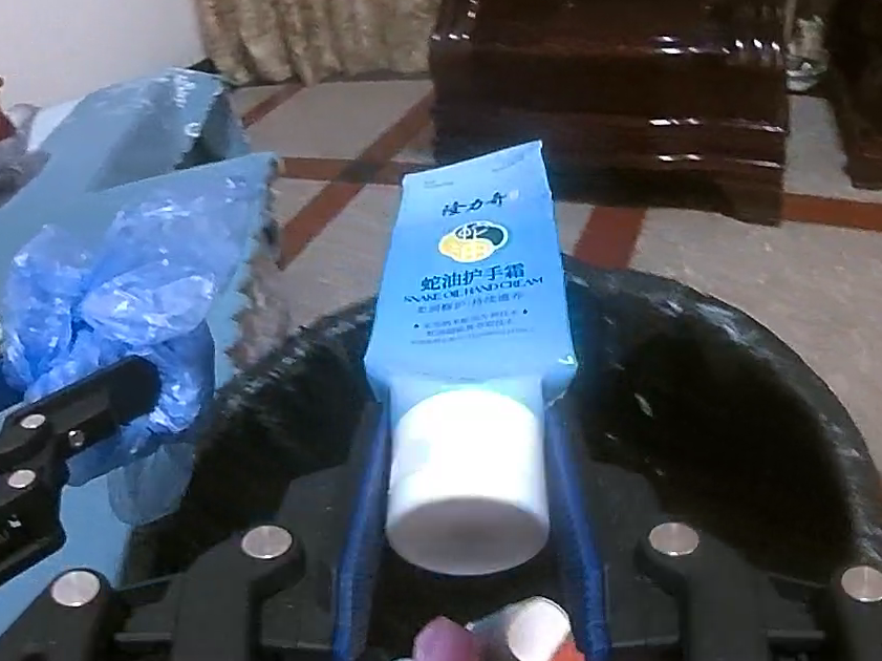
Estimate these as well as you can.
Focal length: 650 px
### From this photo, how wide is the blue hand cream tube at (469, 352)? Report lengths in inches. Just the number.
1.7

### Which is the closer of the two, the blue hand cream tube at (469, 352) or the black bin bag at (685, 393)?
blue hand cream tube

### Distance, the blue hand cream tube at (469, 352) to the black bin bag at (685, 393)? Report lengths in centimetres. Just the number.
23.1

